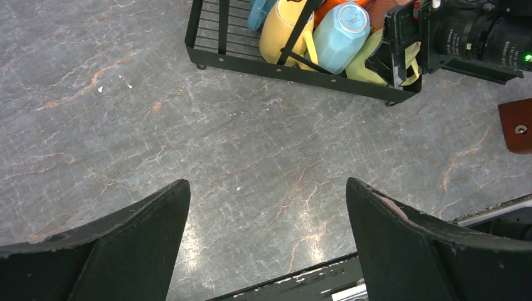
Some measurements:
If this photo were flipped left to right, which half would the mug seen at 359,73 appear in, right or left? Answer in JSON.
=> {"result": "left"}
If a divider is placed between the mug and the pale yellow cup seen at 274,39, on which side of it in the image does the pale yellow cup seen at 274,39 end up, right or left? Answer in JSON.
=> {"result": "left"}
